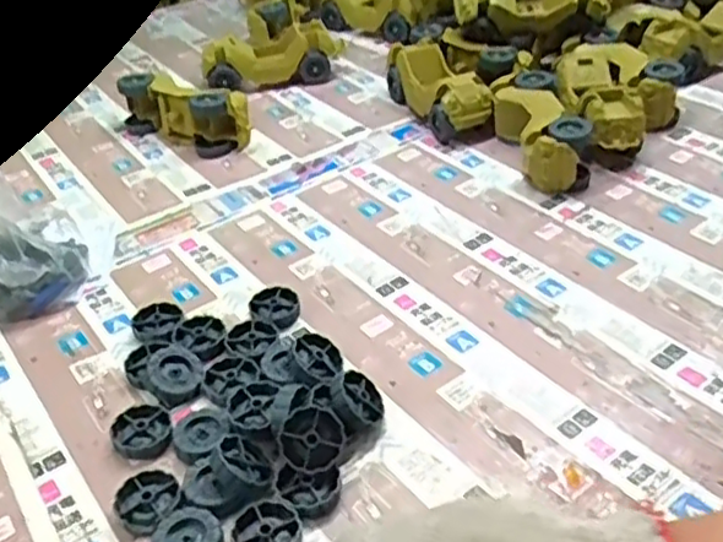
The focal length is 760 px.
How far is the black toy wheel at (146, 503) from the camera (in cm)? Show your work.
Opposite edges: (172, 474), (124, 529)
Real size: about 4.3 cm
Size in pixels = sqrt((172 - 124)^2 + (529 - 474)^2) = 73 px
Depth = focal length * real size / size in pixels = 760 * 4.3 / 73 = 44.8 cm
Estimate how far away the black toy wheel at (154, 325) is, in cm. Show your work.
Opposite edges: (131, 318), (183, 318)
Real size: about 3.9 cm
Size in pixels = 183 - 131 = 52 px
Depth = focal length * real size / size in pixels = 760 * 3.9 / 52 = 57.0 cm
